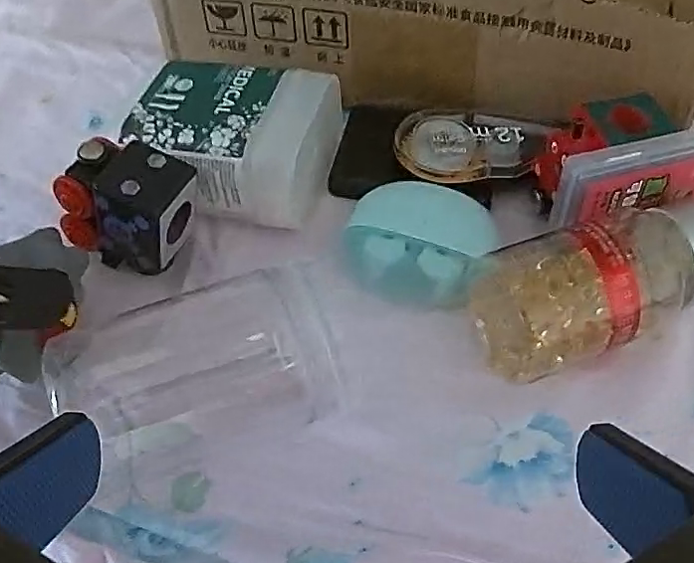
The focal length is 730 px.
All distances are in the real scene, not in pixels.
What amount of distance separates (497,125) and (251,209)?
0.11 m

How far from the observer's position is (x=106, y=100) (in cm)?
34.9

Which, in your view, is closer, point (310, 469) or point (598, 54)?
point (310, 469)

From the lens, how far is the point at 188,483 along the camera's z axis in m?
0.23

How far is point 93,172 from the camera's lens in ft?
0.83

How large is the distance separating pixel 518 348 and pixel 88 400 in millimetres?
150

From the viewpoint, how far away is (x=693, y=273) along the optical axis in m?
0.24

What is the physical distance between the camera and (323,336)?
266mm

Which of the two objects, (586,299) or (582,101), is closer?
(586,299)

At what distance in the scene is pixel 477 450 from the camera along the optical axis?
0.781 ft

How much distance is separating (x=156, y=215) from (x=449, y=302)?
109mm

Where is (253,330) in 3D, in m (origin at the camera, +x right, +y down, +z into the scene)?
(-0.034, 0.018, 0.268)

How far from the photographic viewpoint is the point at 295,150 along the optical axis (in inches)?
10.45

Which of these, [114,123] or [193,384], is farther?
[114,123]

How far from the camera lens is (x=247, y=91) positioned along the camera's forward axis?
28.6 cm

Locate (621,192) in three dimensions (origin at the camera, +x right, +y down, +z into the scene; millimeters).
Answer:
(99, -32, 254)

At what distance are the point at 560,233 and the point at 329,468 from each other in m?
0.11

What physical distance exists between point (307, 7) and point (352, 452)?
18.3 cm

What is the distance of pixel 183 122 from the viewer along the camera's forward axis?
0.909 feet

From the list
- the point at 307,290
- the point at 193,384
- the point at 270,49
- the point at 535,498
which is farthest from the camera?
the point at 270,49

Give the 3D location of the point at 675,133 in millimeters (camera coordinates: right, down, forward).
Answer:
(122, -54, 253)

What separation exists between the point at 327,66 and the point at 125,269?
127 millimetres

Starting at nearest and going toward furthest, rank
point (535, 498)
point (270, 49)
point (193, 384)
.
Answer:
point (535, 498), point (193, 384), point (270, 49)
